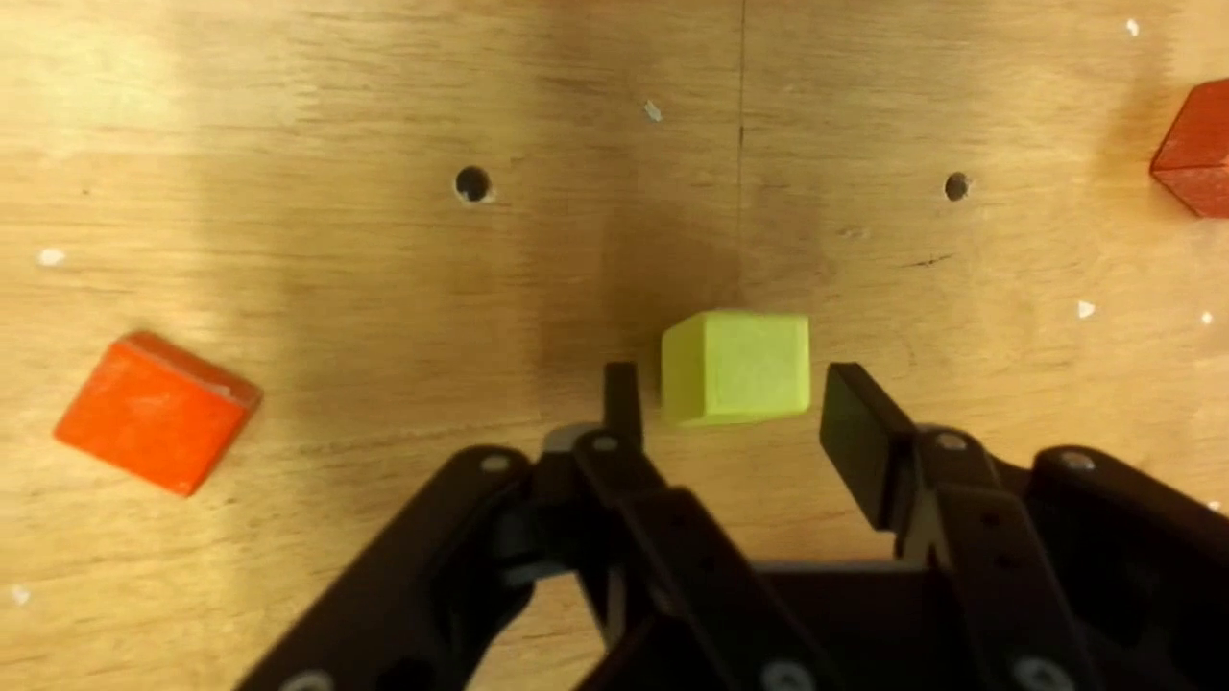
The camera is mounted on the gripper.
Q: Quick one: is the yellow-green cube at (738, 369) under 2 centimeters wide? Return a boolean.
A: false
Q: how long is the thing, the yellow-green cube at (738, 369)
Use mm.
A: 43 millimeters
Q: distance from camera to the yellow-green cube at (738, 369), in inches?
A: 7.4 inches
